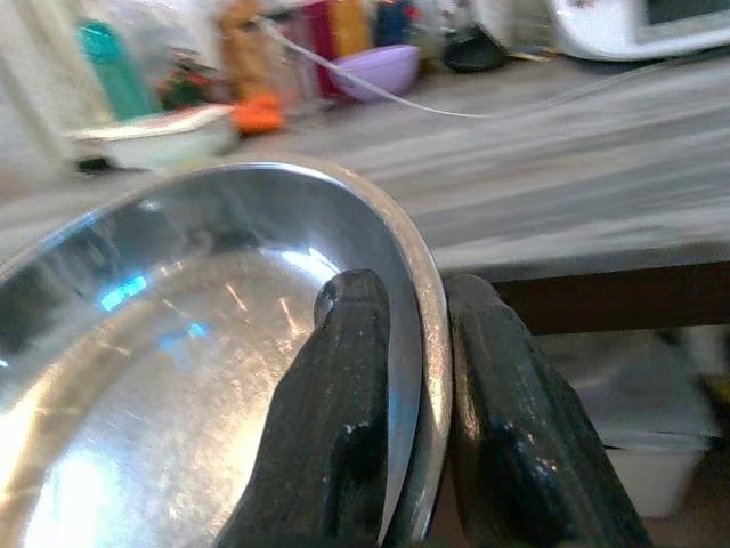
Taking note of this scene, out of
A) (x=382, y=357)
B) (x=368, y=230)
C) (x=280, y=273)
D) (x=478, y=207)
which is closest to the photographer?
(x=382, y=357)

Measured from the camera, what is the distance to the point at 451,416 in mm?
72

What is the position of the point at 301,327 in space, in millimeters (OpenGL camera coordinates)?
(-20, -19, -142)

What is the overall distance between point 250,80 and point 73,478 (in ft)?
2.691

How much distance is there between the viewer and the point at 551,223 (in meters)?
0.294

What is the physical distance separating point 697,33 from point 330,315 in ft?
2.046

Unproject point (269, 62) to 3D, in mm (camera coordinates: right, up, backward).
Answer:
(-129, 270, -618)

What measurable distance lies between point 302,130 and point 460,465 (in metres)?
0.656

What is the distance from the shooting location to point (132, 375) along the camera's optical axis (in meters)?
0.157

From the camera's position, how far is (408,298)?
0.097 meters

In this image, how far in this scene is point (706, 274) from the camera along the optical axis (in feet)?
0.813

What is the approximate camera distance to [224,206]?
162 mm

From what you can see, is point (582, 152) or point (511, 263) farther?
point (582, 152)

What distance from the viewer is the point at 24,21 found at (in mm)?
860

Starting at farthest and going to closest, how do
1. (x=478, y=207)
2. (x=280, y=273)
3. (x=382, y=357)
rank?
(x=478, y=207) → (x=280, y=273) → (x=382, y=357)

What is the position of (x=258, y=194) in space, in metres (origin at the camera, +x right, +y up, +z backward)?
(-0.035, 0.023, -0.152)

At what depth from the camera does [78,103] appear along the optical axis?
0.945m

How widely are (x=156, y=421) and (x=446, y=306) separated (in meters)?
0.102

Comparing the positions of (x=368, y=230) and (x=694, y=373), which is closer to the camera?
(x=368, y=230)

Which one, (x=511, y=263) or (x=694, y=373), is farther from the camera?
(x=694, y=373)

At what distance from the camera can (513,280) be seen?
0.267 meters

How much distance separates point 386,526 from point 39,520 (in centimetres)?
11.8

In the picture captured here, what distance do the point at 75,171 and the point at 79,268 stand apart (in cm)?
75.1
